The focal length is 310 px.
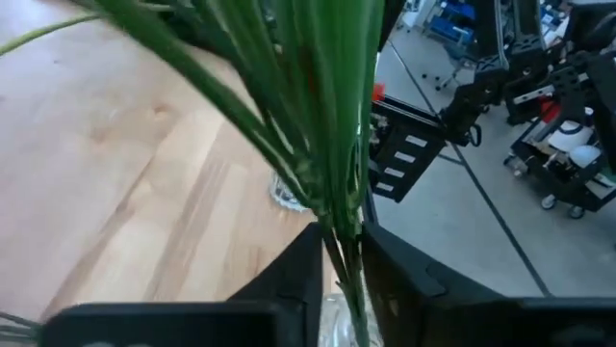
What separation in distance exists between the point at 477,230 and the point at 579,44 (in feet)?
6.026

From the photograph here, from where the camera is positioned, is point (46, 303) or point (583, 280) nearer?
point (46, 303)

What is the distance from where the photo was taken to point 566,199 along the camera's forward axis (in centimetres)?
270.8

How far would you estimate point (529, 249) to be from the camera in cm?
211.0

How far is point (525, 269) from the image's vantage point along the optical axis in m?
1.911

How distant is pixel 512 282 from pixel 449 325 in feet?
7.006

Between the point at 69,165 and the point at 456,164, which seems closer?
the point at 69,165

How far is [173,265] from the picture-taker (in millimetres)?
235

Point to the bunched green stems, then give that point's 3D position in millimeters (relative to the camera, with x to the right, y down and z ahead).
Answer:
(339, 229), at (9, 17, 98)

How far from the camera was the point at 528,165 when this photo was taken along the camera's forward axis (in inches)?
119.44

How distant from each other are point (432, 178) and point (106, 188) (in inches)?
93.52

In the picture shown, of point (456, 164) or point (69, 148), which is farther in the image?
point (456, 164)

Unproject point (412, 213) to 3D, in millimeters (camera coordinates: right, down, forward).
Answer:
(625, 225, 1914)

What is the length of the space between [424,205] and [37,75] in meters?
2.018

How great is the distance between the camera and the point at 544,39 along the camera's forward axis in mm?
509

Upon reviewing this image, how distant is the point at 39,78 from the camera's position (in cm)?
33.4

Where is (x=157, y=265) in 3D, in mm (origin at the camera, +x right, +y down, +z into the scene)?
(-114, 66, 230)

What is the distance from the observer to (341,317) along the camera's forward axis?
0.255 metres
